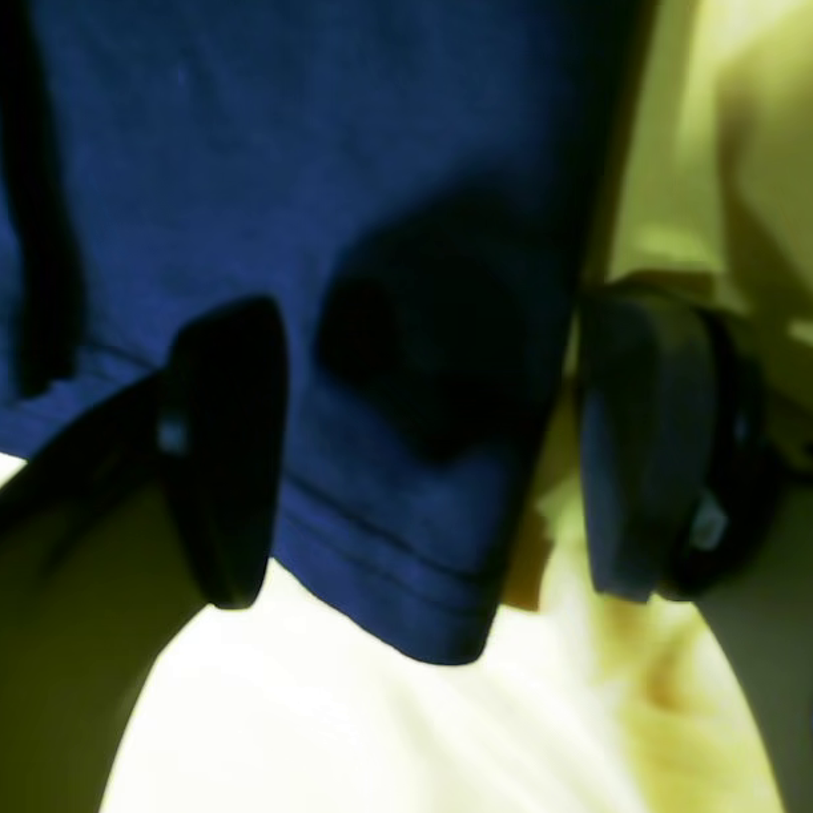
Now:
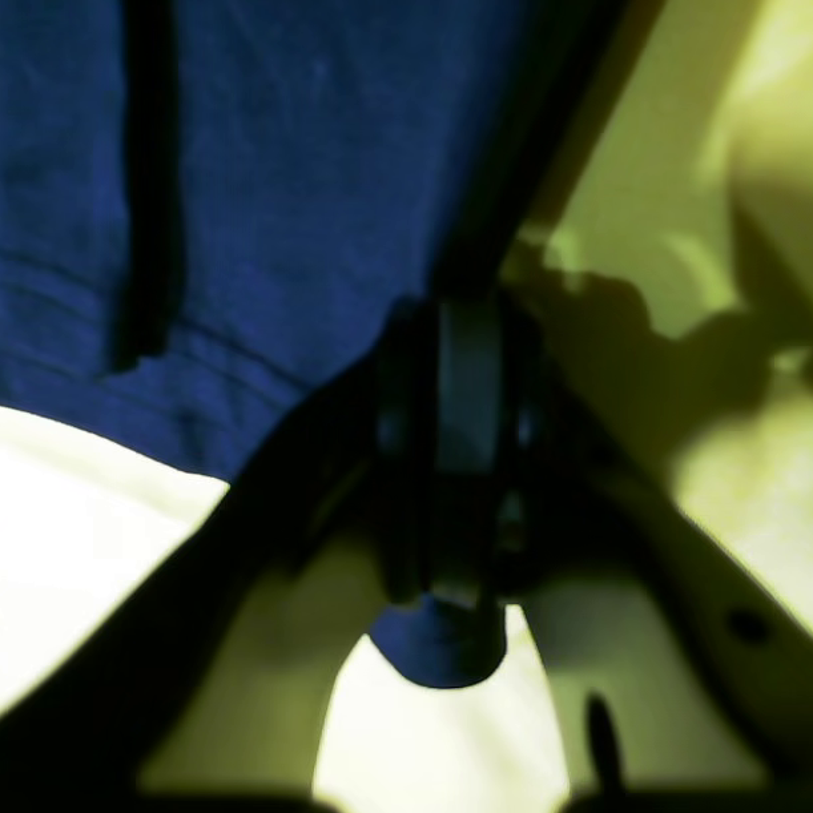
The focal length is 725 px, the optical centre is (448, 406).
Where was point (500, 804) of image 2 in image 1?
[452, 798]
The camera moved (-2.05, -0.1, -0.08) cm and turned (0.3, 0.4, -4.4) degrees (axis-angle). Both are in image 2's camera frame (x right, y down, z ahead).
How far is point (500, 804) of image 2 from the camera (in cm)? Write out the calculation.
Same point in image 1: (452, 798)
Lens distortion: small
Without the rotation = (452, 798) rotated by (-0.3, -0.4, 4.4) degrees = (417, 802)
Parallax in x = 417 − 500 = -83 px
Pixels from centre = 417 − 448 = -31 px
Depth = (focal length × move right − pixels from centre × move ahead) / parallax = (725 × (-2.05) − (-31) × (-0.08)) / (-83) = (-1486.25 − 2.48) / (-83) = -1488.73 / (-83) = 17.9 cm
